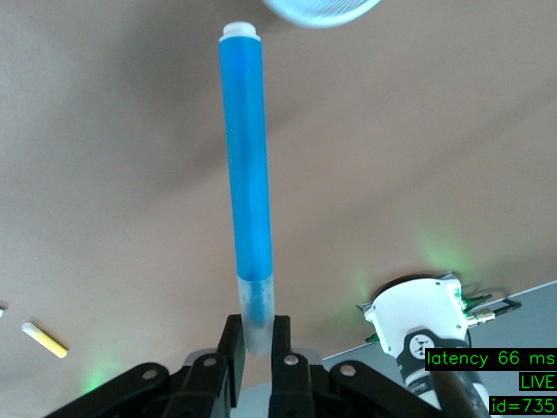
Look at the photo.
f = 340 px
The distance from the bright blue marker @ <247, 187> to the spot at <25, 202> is 15.9 inches.
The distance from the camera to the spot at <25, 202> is 15.7 inches.
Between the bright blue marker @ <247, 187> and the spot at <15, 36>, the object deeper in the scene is the spot at <15, 36>.
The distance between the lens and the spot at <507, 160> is 16.6 inches.
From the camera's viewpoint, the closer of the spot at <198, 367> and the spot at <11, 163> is the spot at <198, 367>.
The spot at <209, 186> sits 16.1 inches from the camera.
